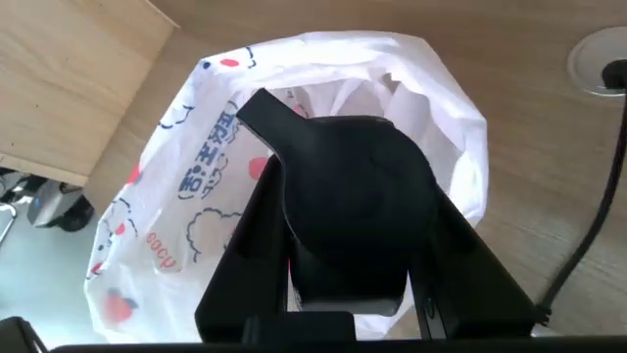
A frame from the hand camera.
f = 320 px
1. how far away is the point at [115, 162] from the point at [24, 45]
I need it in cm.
19.2 centimeters
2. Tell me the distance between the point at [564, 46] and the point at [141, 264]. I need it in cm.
About 42.2 centimeters, straight-line.
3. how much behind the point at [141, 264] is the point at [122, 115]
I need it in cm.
The point at [122, 115] is 25.8 centimeters farther back.
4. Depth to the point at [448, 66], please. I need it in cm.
The point at [448, 66] sits about 31.5 centimeters away.
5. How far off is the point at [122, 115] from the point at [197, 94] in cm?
My estimate is 39.8 centimeters.
